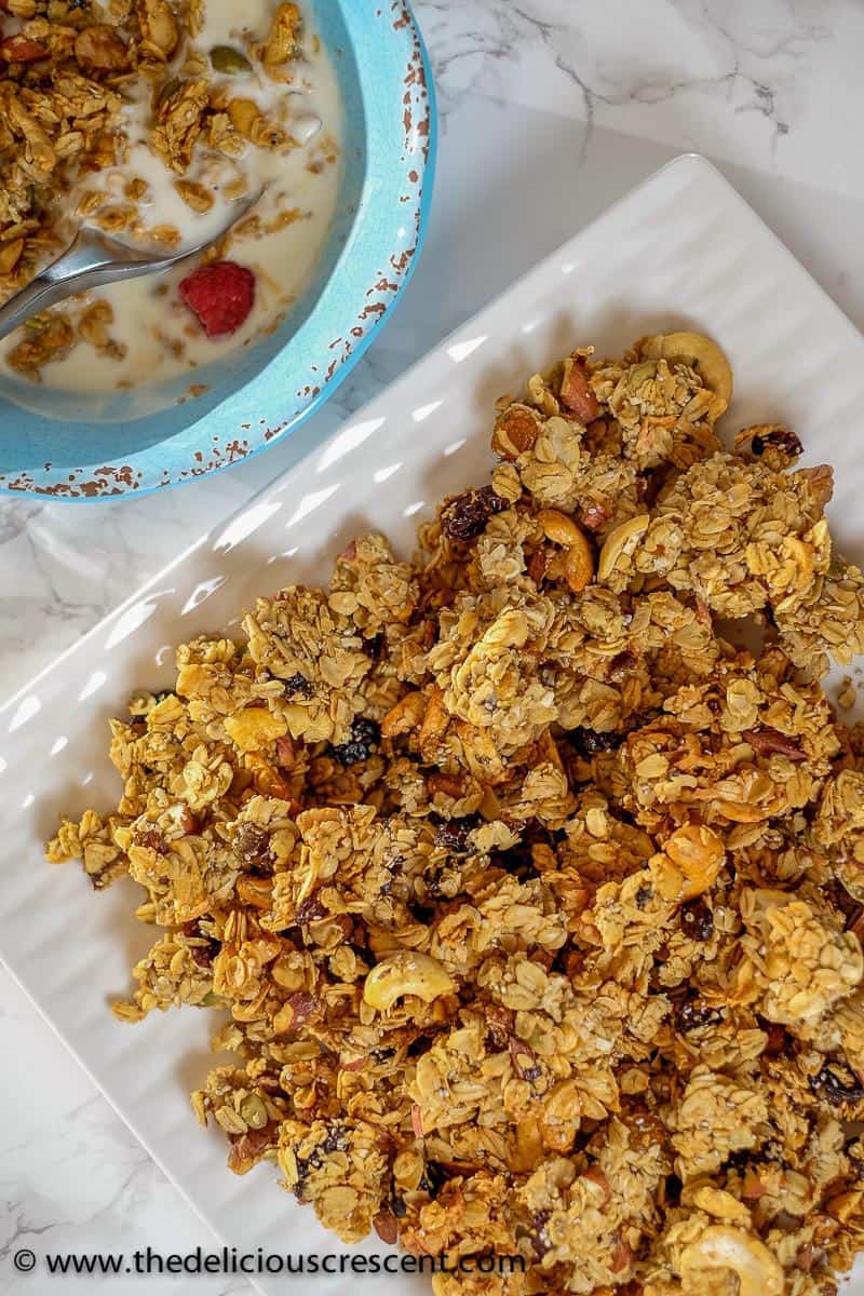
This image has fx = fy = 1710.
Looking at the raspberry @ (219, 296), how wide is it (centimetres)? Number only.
1.9
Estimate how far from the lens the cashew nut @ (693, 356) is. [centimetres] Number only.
43.0
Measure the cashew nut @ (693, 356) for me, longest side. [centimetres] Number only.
2.4
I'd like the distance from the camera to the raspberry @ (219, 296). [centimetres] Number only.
43.7
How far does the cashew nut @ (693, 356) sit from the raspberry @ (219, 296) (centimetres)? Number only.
12.2
